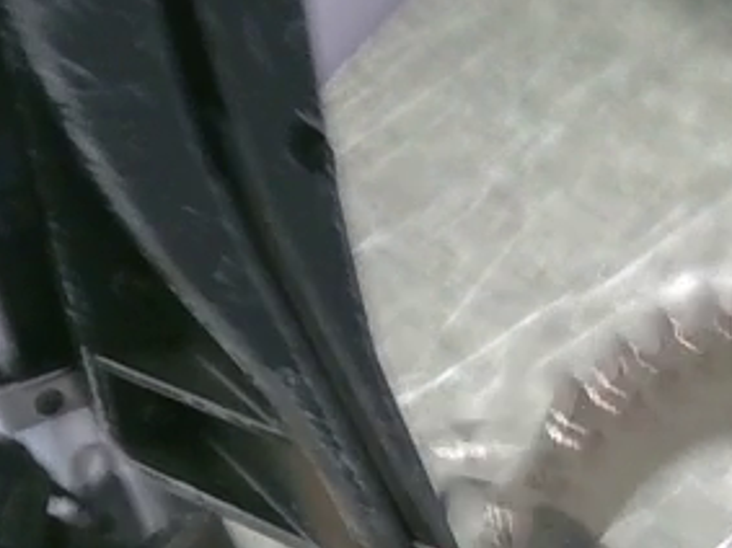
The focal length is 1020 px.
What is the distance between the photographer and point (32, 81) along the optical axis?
0.170m

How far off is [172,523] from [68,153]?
46.2 cm

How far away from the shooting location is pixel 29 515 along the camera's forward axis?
1.737 feet

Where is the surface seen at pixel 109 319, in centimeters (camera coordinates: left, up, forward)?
(4.8, -0.9, 19.2)

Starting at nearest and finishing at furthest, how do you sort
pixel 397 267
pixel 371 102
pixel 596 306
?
1. pixel 596 306
2. pixel 397 267
3. pixel 371 102

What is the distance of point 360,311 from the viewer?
0.173 metres

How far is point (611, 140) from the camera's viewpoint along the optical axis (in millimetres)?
561

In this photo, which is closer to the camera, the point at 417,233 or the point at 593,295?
the point at 593,295

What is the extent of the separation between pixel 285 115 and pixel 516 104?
1.550 feet

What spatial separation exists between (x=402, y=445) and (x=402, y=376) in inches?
15.49

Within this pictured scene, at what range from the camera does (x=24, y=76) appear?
16.9cm

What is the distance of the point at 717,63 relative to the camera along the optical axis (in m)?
0.545

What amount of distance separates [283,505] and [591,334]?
334mm

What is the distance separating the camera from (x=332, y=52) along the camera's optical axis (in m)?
0.825

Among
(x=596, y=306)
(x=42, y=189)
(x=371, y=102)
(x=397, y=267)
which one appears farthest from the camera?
(x=371, y=102)

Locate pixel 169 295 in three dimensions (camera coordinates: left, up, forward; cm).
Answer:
(3.7, -0.5, 19.5)

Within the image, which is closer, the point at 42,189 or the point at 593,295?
the point at 42,189

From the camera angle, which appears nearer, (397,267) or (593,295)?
(593,295)

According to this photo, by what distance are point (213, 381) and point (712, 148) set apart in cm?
39.2

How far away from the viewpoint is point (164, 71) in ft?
0.556

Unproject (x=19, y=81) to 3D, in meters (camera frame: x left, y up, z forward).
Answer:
(0.056, 0.031, 0.171)

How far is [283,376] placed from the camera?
6.42 inches

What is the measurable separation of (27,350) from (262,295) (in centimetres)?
6.3
